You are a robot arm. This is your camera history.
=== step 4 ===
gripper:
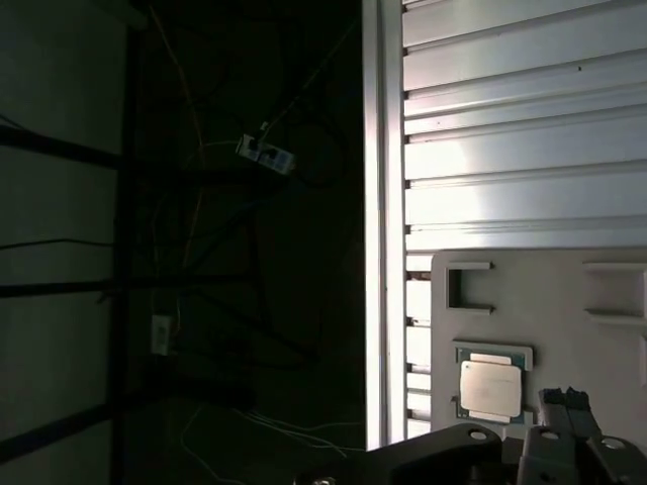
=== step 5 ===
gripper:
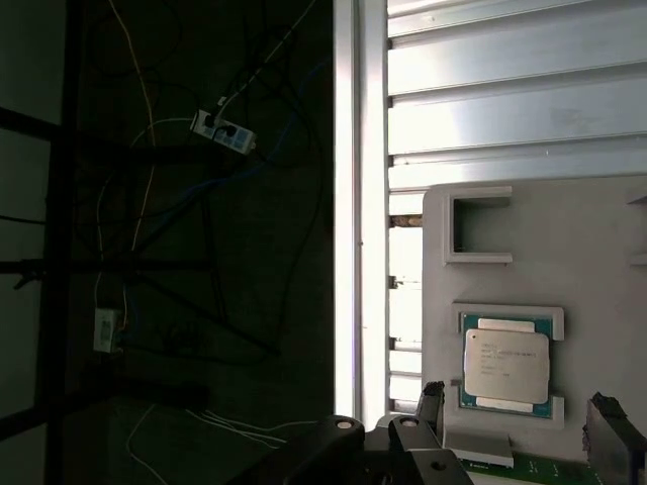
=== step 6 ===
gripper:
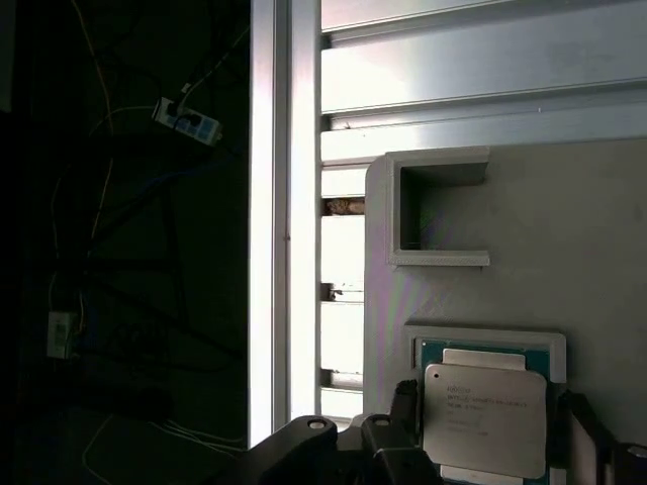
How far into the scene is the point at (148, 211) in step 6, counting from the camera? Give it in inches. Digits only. 44.9
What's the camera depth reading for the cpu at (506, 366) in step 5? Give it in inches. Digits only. 7.9
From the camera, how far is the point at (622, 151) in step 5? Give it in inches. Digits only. 8.4
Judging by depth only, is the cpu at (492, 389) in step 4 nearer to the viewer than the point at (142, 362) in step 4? yes
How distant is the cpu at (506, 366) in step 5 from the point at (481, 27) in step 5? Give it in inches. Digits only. 7.3
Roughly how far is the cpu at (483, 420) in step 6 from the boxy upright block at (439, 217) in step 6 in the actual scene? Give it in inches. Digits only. 2.9
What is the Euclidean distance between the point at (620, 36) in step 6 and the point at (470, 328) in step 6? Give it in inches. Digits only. 4.5
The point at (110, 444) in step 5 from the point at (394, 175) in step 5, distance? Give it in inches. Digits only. 55.8
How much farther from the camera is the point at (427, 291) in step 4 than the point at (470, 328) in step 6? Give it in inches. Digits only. 6.4
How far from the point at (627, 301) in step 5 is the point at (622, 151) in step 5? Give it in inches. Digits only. 3.3
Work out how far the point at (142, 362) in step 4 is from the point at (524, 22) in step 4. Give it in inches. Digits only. 55.5
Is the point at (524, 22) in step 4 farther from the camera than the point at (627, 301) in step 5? yes
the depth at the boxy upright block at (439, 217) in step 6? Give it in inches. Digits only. 6.0
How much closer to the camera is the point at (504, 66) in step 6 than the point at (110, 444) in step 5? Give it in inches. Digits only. 44.0
